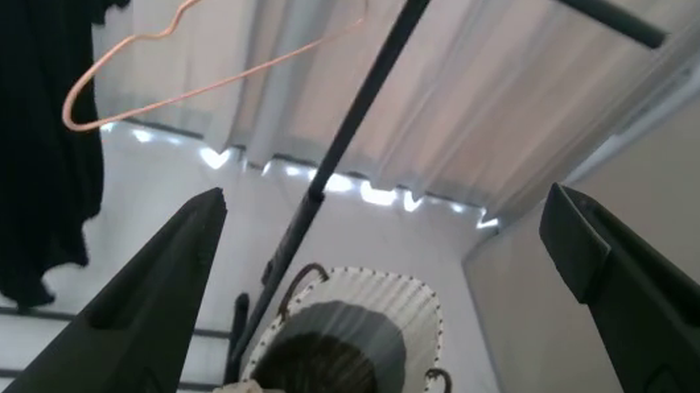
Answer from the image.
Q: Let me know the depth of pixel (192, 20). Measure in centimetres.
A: ~120.8 cm
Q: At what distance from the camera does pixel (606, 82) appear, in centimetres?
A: ~142.5 cm
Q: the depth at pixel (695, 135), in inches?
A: ~42.8 in
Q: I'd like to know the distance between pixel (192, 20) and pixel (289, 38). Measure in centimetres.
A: ~29.1 cm
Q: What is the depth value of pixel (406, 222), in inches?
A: ~67.4 in
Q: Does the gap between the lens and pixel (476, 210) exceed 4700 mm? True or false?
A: false
